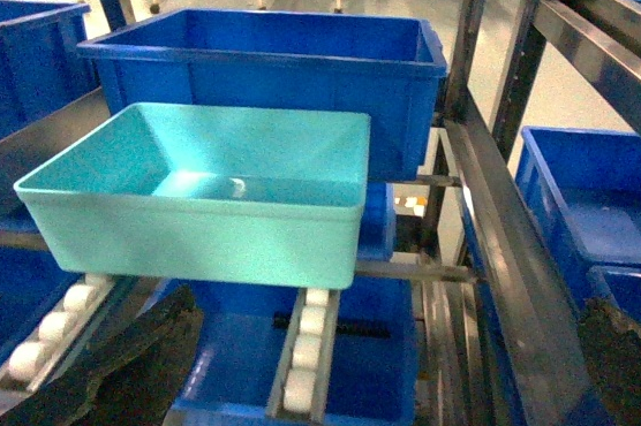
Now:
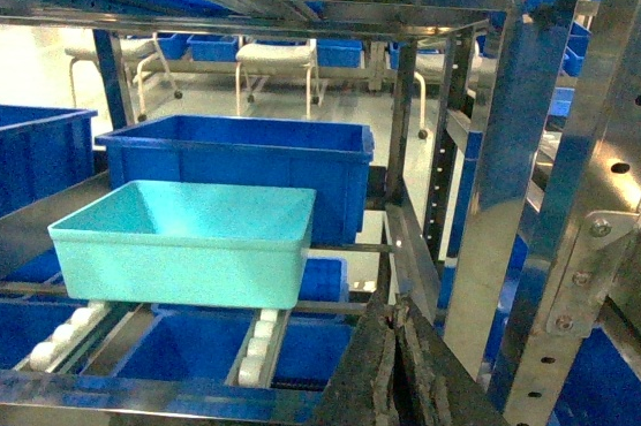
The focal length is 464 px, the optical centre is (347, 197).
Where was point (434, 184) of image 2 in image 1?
[507, 97]
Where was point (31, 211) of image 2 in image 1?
[16, 141]
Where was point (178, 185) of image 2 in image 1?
[191, 109]
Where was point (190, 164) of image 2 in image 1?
[204, 80]
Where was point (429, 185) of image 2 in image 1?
[500, 98]
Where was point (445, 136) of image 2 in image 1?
[532, 33]
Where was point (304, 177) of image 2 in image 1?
[353, 97]
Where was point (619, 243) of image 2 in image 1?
out of view
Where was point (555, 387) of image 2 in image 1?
out of view
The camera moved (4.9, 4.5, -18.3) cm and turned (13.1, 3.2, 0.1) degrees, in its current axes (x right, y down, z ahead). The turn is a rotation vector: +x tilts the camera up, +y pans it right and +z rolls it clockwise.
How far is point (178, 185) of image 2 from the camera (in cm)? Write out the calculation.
Match in image 1: (191, 109)
Lens distortion: small
With the camera's turn undone = (191, 109) rotated by (-13.1, -3.2, -0.1) degrees = (164, 216)
Disparity in y = 216 - 185 = 31 px
Pixels from centre = 216 - 197 = 19 px
Depth = (focal length · move down - pixels from centre · move ahead) / disparity = (464 · 4.5 - 19 · (-18.3)) / 31 = (2088 - (-347.7)) / 31 = 2435.7 / 31 = 78.6 cm
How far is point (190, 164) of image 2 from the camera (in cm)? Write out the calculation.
Match in image 1: (204, 80)
Lens distortion: small
With the camera's turn undone = (204, 80) rotated by (-13.1, -3.2, -0.1) degrees = (180, 188)
Disparity in y = 188 - 164 = 24 px
Pixels from centre = 188 - 197 = -9 px
Depth = (focal length · move down - pixels from centre · move ahead) / disparity = (464 · 4.5 - (-9) · (-18.3)) / 24 = (2088 - 164.7) / 24 = 1923.3 / 24 = 80.1 cm
